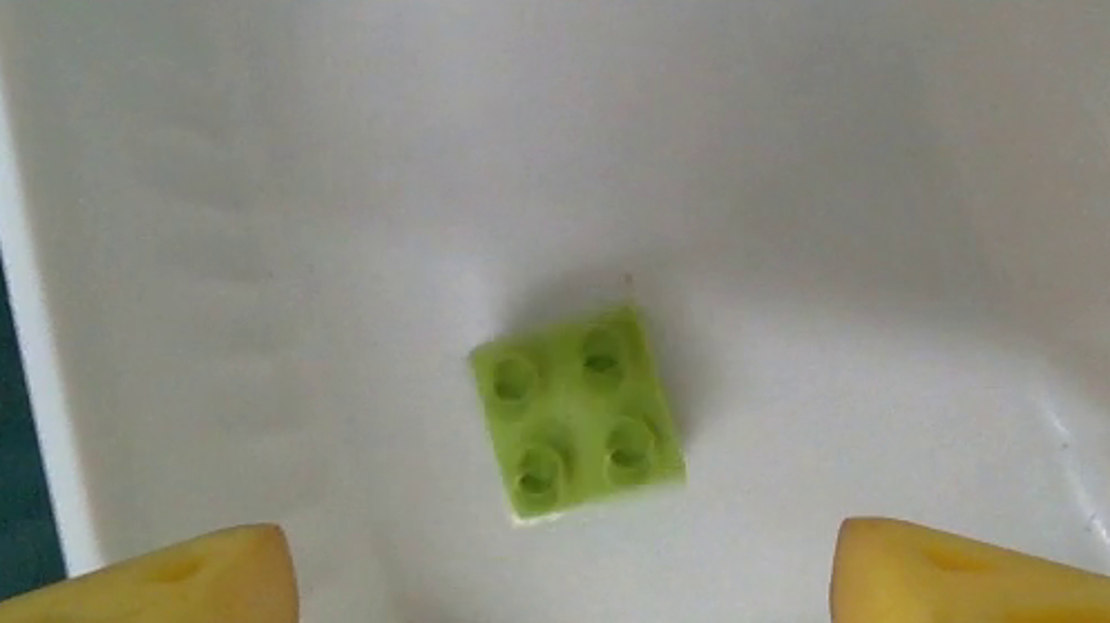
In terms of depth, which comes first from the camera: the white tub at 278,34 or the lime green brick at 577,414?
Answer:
The lime green brick.
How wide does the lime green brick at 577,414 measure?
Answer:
3.1 centimeters.
